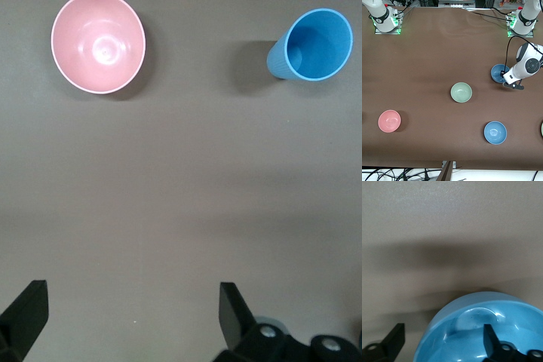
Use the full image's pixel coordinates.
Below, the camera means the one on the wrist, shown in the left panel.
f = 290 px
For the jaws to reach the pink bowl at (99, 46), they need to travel 7.5 centimetres to the left, 23.7 centimetres up and 32.1 centimetres forward.
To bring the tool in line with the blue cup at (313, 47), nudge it right.
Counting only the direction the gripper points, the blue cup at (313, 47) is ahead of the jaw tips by 28.6 centimetres.
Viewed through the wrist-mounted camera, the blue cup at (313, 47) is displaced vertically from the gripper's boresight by 22.5 centimetres up.
